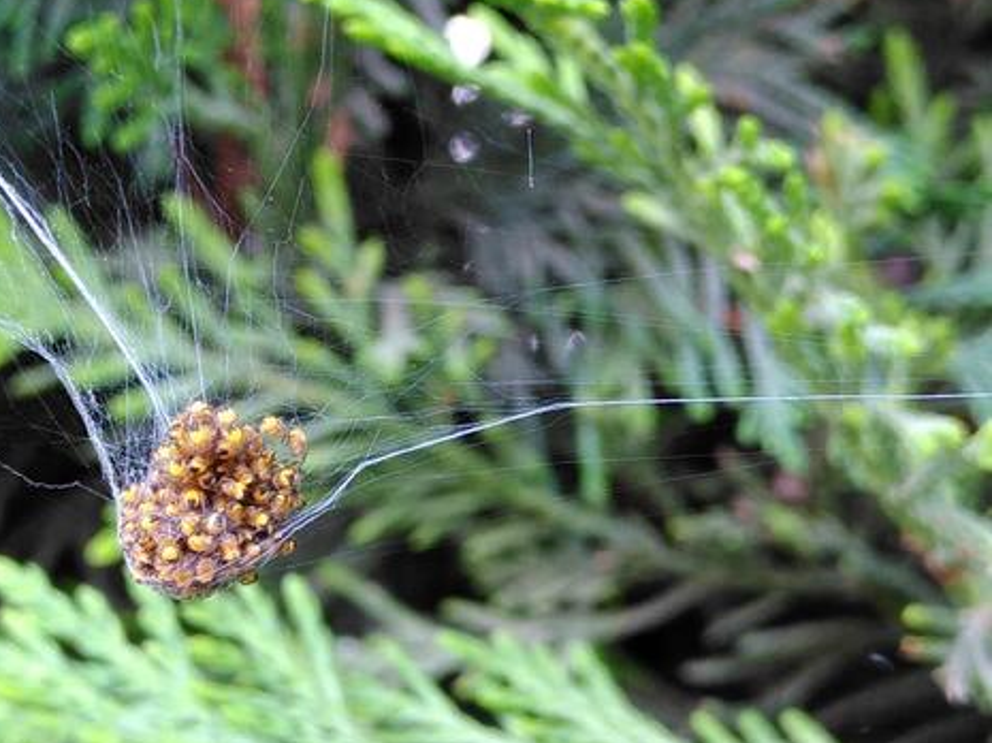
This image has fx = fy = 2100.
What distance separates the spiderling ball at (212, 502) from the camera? 187 mm.
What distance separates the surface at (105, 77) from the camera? 227 mm.
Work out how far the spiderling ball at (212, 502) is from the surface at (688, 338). 74 mm.
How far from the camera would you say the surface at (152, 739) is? 220 mm.
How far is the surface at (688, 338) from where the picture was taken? 241 mm.
